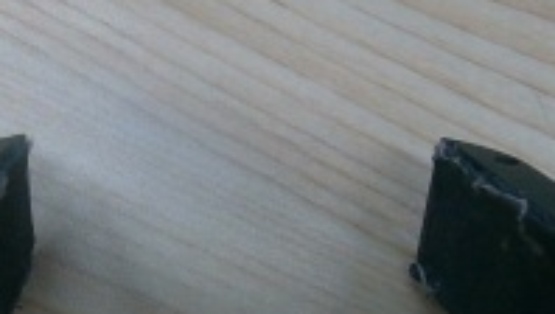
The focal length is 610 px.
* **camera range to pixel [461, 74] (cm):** 13.3
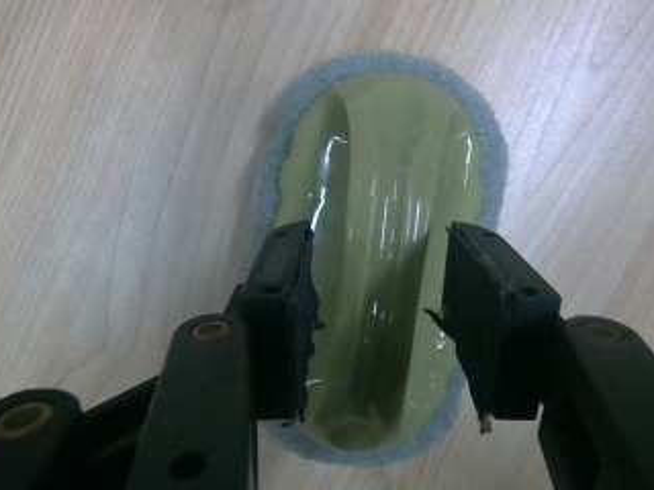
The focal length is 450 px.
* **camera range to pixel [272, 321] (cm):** 7.5
